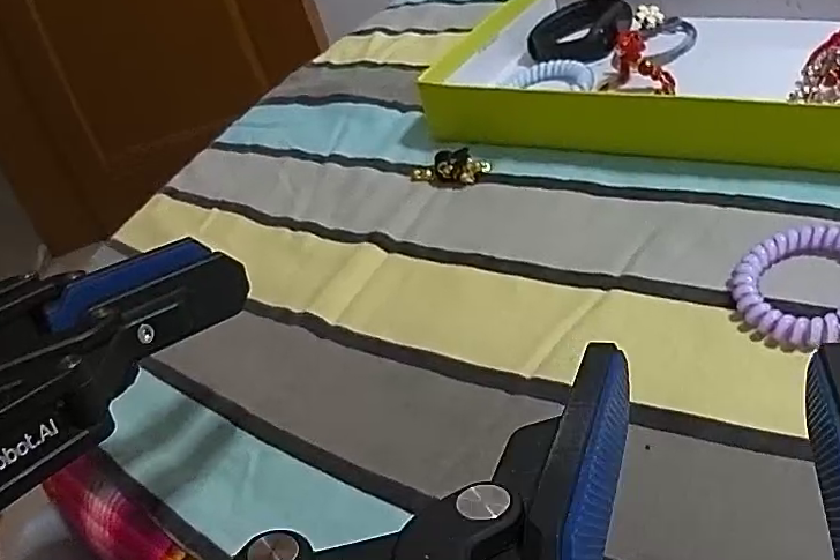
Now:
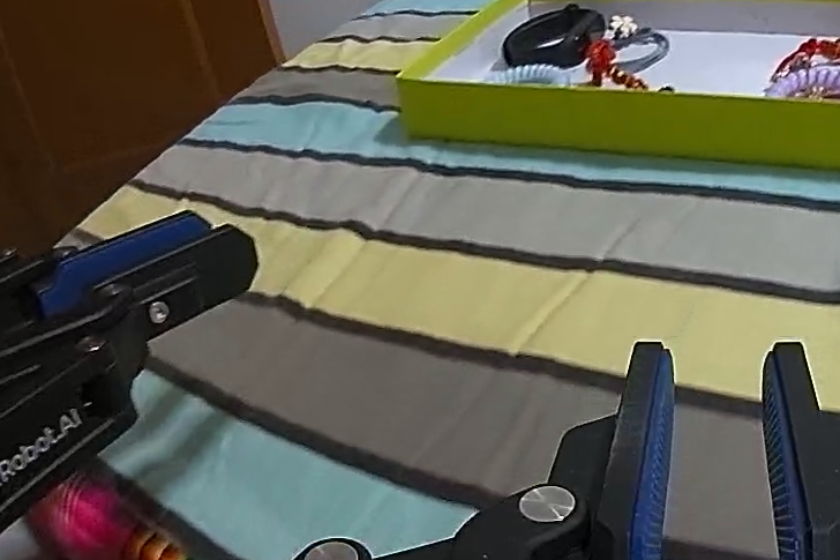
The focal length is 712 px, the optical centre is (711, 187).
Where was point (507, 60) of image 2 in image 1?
[532, 55]
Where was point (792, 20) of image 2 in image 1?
[825, 5]
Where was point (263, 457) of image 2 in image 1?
[288, 475]
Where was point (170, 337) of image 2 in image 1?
[200, 355]
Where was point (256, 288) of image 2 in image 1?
[277, 305]
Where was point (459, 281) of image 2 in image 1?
[478, 298]
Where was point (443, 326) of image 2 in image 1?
[460, 346]
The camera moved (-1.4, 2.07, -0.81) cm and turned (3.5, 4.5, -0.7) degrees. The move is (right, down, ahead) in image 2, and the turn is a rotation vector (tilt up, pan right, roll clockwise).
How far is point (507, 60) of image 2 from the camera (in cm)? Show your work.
Same point in image 1: (532, 55)
Lens distortion: too large to triangulate
Depth ≈ 40.2 cm
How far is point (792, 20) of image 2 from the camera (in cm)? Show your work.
Same point in image 1: (825, 5)
Lens distortion: small
With the camera's turn undone = (825, 5) rotated by (-3.5, -4.5, 0.7) degrees = (769, 53)
Parallax in y = 53 - 20 = 33 px
Pixels from centre = 53 - 187 = -134 px
Depth = (focal length · move down - pixels from centre · move ahead) / parallax = (712 · 2.07 - (-134) · (-0.81)) / 33 = (1473.84 - 108.54) / 33 = 1365.3 / 33 = 41.4 cm
